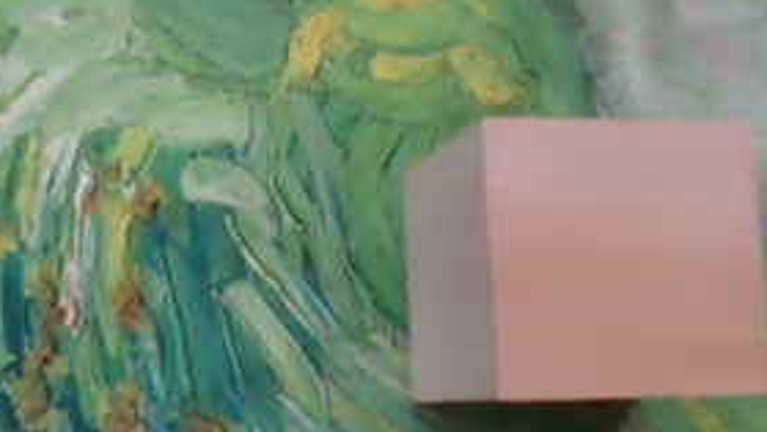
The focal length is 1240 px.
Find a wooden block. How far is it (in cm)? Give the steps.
Location: (584, 243)
Opposite edges: (408, 262), (763, 256)
Span in the image = sqrt((763 - 408)^2 + (262 - 256)^2) = 355 px
Actual span: about 7.9 cm
Distance from the camera = focal length * actual span / span in the image = 1240 * 7.9 / 355 = 27.6 cm
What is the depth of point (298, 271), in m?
0.300
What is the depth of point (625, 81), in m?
0.325
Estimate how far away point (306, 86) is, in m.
0.306
